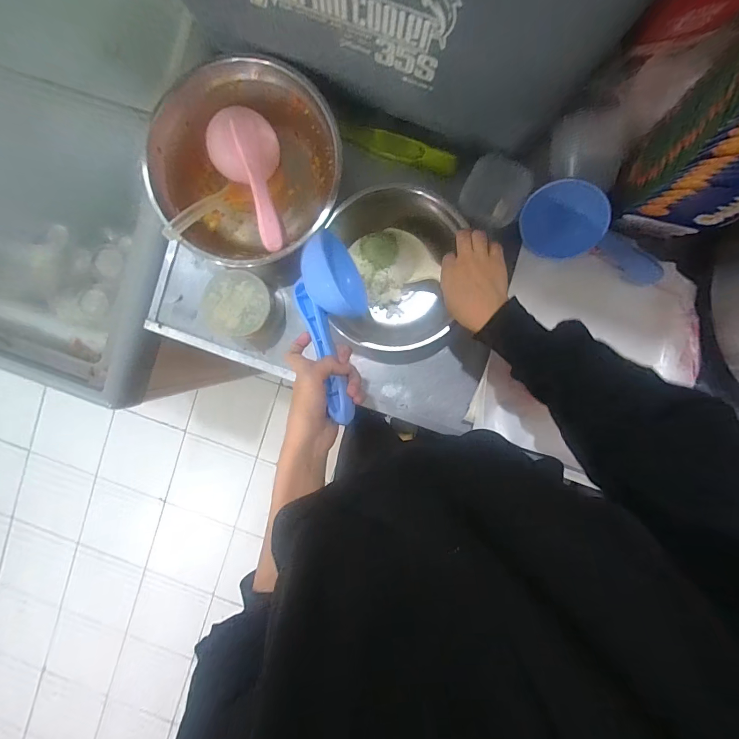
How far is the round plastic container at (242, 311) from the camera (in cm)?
51.1
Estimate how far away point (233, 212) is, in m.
0.46
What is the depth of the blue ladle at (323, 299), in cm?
38.1
